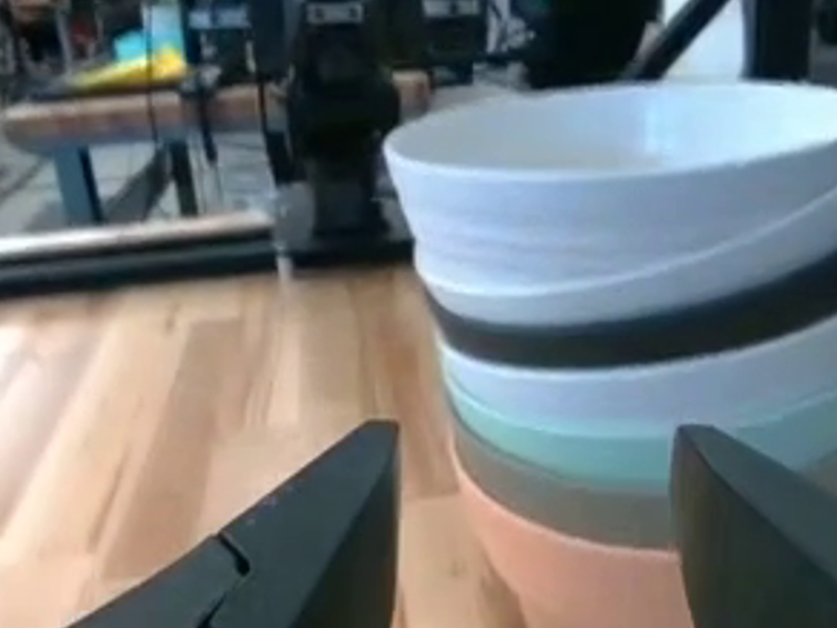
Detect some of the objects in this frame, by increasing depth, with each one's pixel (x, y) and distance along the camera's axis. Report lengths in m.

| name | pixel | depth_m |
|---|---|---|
| white bowl | [534, 262] | 0.246 |
| wooden workbench | [110, 119] | 1.664 |

